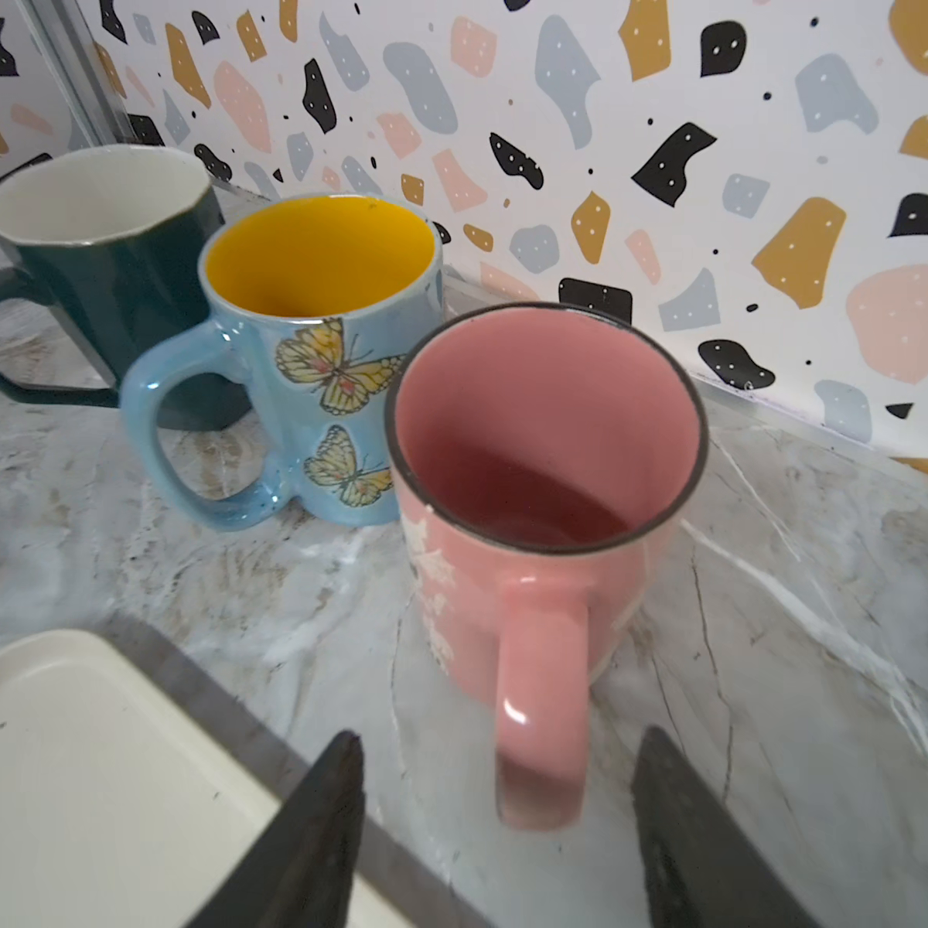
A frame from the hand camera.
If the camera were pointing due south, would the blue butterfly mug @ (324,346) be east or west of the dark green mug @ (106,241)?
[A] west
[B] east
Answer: [A]
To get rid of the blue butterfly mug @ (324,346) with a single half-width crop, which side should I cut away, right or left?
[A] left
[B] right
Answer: [A]
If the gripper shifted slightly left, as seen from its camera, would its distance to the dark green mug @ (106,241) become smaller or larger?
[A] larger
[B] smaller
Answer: [B]
